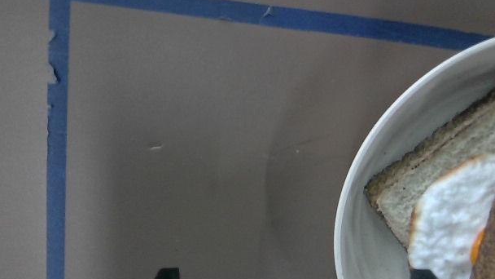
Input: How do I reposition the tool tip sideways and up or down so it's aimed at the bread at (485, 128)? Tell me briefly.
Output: 9.6 centimetres right and 6.2 centimetres up to line up with the bread at (485, 128).
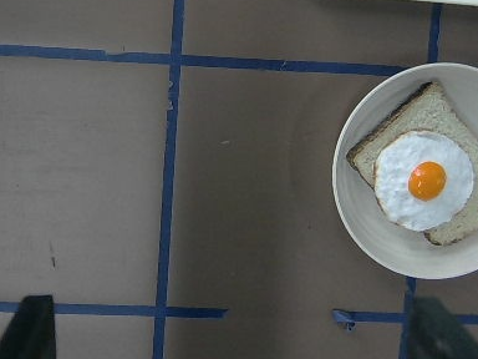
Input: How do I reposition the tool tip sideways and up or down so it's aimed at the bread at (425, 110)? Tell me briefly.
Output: 21.0 centimetres right and 1.2 centimetres up to line up with the bread at (425, 110).
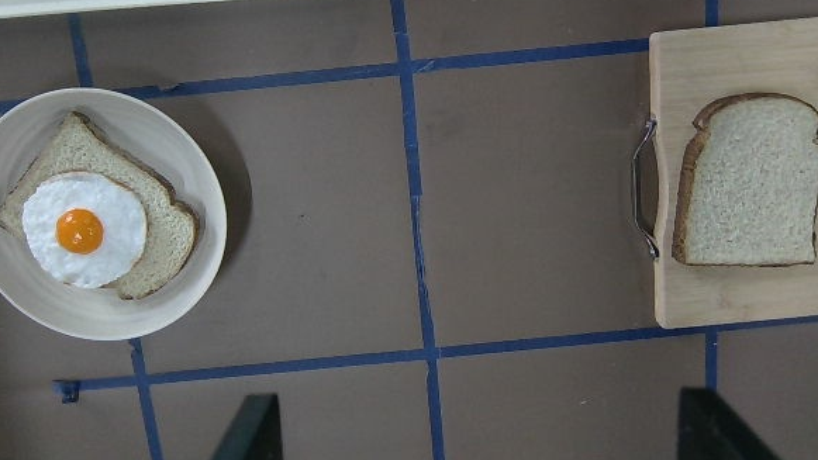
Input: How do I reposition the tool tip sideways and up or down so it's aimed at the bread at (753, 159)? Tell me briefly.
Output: 23.5 centimetres right and 3.5 centimetres up to line up with the bread at (753, 159).
